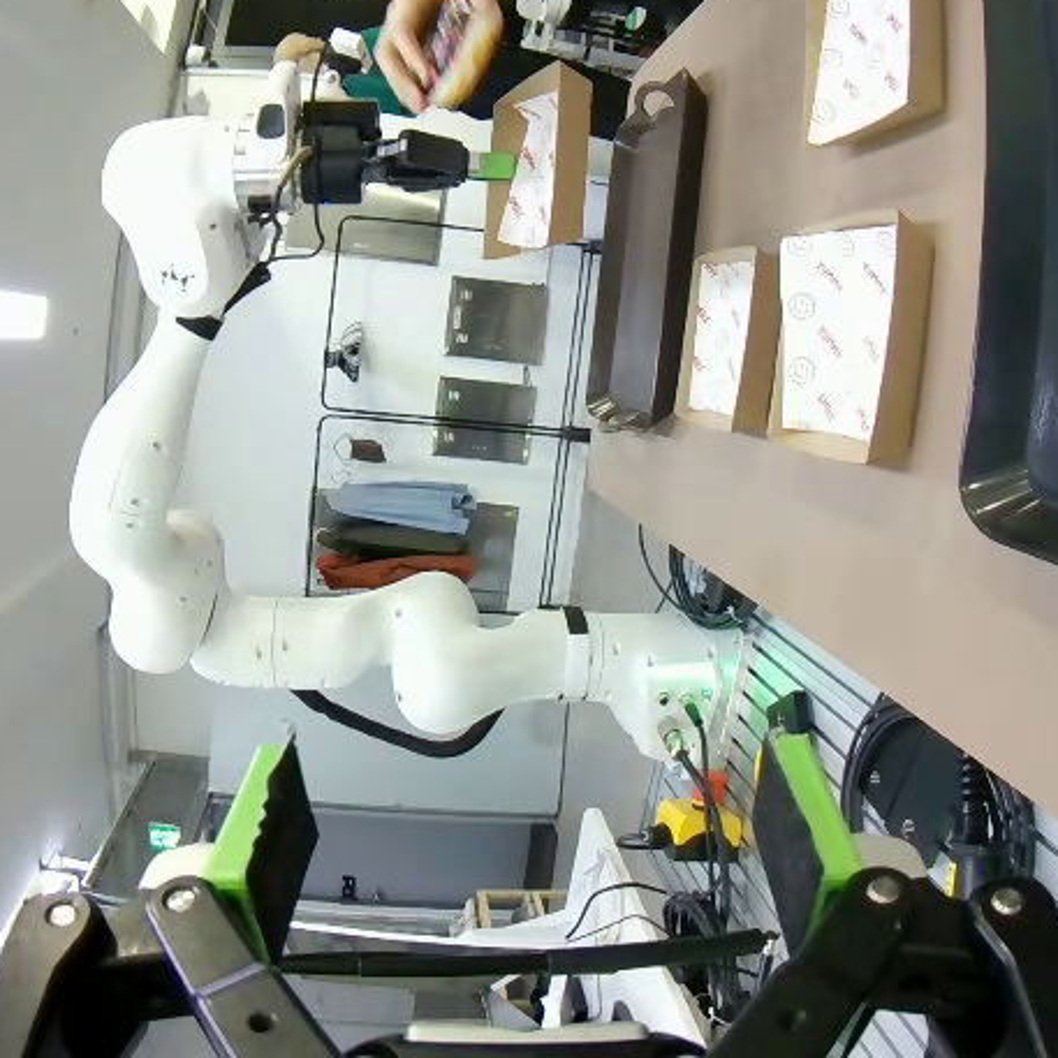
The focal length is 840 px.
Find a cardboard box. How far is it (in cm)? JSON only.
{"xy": [744, 350], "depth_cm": 60.5}
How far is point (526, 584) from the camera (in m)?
4.439
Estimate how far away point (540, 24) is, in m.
2.741
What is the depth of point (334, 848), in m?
4.350
